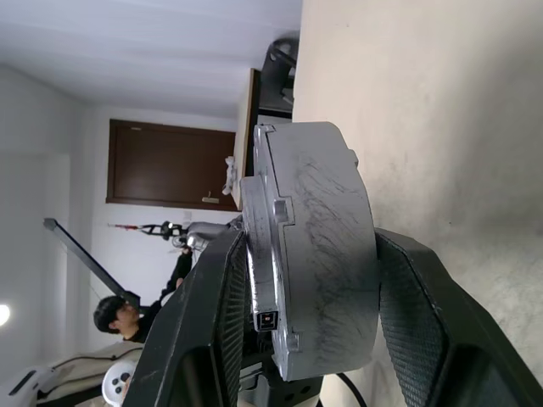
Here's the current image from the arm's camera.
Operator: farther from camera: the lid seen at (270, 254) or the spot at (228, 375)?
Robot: the lid seen at (270, 254)
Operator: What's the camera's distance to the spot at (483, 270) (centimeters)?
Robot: It's roughly 15.7 centimeters from the lens.
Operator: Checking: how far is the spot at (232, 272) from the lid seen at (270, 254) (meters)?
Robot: About 0.020 meters.
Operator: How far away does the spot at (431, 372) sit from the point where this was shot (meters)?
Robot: Its depth is about 0.065 meters.
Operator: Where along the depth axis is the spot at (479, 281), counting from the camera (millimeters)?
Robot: Depth: 159 millimeters.
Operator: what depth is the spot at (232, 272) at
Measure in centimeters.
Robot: That's 8.1 centimeters.
